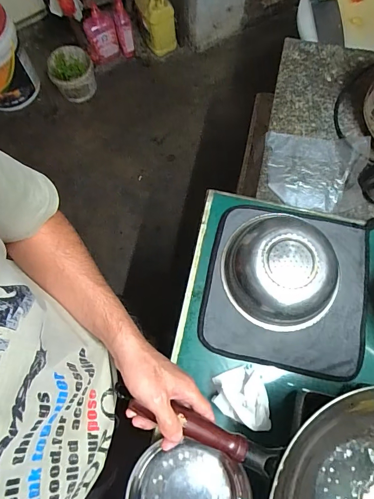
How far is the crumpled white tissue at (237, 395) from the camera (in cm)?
57.9
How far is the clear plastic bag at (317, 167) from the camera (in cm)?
72.8
